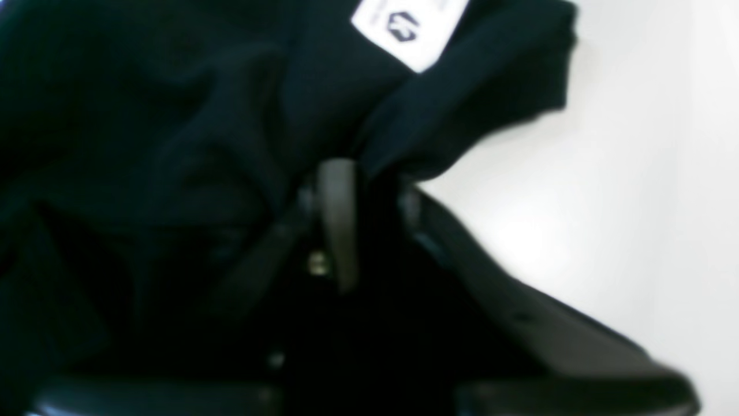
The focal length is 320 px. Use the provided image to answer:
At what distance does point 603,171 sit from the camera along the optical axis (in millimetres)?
110

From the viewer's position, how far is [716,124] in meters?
0.11

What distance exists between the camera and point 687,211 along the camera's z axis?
10.9 centimetres

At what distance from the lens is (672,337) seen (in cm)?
10.3

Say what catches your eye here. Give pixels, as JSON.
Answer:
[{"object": "T-shirt", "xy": [174, 116]}, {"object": "tag", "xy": [410, 29]}]

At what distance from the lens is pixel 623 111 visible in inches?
4.45

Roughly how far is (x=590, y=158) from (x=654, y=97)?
0.04 meters

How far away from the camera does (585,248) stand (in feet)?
0.35

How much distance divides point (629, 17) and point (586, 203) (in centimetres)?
7.6

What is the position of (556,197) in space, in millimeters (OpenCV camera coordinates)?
(64, -4, 109)

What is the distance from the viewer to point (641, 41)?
0.384ft

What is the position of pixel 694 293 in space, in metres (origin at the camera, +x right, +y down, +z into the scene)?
(0.110, 0.029, 0.105)

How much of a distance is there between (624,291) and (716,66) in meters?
0.09

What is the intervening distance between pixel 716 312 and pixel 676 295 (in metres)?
0.01

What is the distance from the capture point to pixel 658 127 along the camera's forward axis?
0.11 metres
